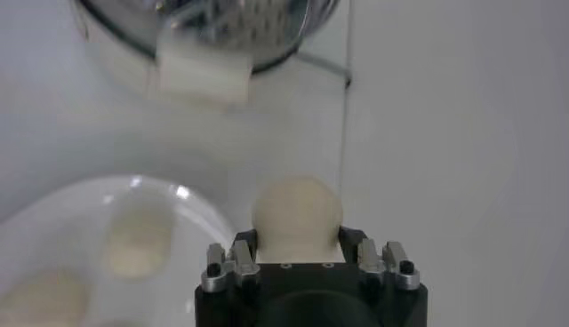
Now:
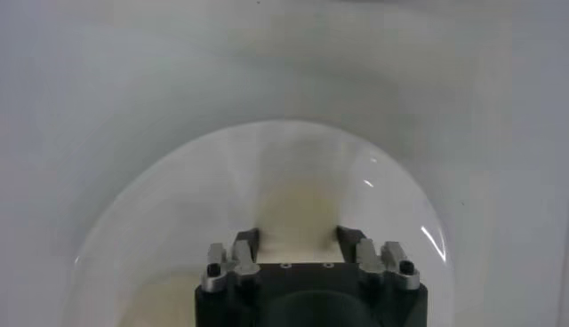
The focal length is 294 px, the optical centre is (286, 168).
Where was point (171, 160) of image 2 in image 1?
[55, 195]
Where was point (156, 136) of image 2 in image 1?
[48, 181]
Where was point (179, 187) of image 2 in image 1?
[59, 212]
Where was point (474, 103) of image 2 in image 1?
[268, 170]
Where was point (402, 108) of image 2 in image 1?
[219, 171]
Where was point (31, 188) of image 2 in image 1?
out of view
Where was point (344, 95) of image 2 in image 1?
[181, 162]
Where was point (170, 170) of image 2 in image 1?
[54, 201]
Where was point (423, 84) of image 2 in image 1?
[234, 158]
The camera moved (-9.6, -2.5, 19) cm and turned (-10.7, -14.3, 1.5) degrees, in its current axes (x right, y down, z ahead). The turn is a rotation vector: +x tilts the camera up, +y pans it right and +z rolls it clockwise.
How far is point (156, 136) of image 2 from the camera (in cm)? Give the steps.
In image 1: (48, 181)
Lens distortion: small
Corrected for the turn = (48, 181) rotated by (10.7, 14.3, -1.5) degrees = (149, 132)
Parallax in x = 149 - 156 = -7 px, too small to triangulate
Depth ≈ 22.2 cm
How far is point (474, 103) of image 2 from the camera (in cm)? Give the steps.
In image 1: (268, 170)
Lens distortion: small
Corrected for the turn = (268, 170) rotated by (10.7, 14.3, -1.5) degrees = (342, 113)
Parallax in x = 342 - 474 = -132 px
Pixels from centre = 342 - 286 = 56 px
Depth = (focal length × move right - pixels from centre × move ahead) / parallax = (294 × (-9.6) - 56 × 19) / (-132) = (-2822.4 - 1064) / (-132) = -3886.4 / (-132) = 29.4 cm
